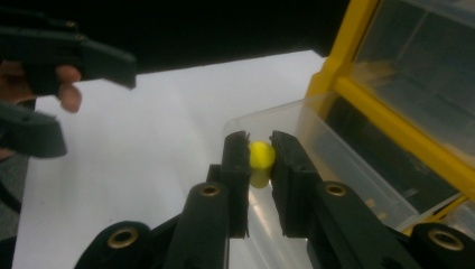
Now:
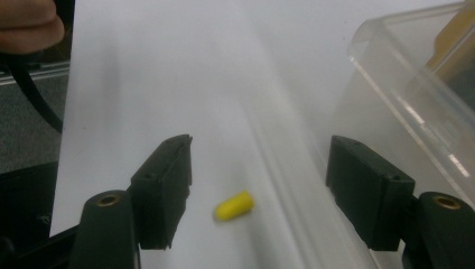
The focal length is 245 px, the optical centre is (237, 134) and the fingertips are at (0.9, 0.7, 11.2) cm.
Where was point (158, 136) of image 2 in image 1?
[106, 202]
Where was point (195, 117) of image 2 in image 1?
[136, 183]
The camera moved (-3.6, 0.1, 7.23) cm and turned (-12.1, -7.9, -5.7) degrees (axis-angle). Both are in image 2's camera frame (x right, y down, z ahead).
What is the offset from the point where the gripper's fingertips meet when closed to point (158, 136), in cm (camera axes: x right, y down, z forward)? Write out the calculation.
Match in image 1: (106, 202)
Lens distortion: small, but the shift is too small to rely on once the turn is undone
Depth ≈ 18.8 cm
Right of the camera = (x - centre x) × depth / focal length = (158 - 237) × 18.8 / 245 = -6.1 cm
Down from the camera = (y - centre y) × depth / focal length = (136 - 134) × 18.8 / 245 = 0.2 cm
Offset = (right, down, depth) - fingertips = (-6.1, 0.2, 18.8) - (0.9, 0.7, 11.2) = (-7.0, -0.5, 7.6) cm
Between the fingers? no
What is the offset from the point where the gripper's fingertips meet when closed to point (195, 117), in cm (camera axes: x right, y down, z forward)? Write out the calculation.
Match in image 1: (136, 183)
Lens distortion: small
Corrected for the turn = (136, 183) rotated by (12.1, 7.9, 5.7) degrees = (173, 122)
Disparity in x = 173 - 195 = -22 px
Pixels from centre = 173 - 237 = -64 px
Depth = (focal length × move right - pixels from centre × move ahead) / disparity = (245 × (-3.6) - (-64) × 7.23) / (-22) = (-882 - (-462.72)) / (-22) = -419.28 / (-22) = 19.1 cm
Right of the camera = (x - centre x) × depth / focal length = (195 - 237) × 19.1 / 245 = -3.3 cm
Down from the camera = (y - centre y) × depth / focal length = (117 - 134) × 19.1 / 245 = -1.3 cm
Offset = (right, down, depth) - fingertips = (-3.3, -1.3, 19.1) - (0.9, 0.7, 11.2) = (-4.2, -2.0, 7.9) cm
Between the fingers? no
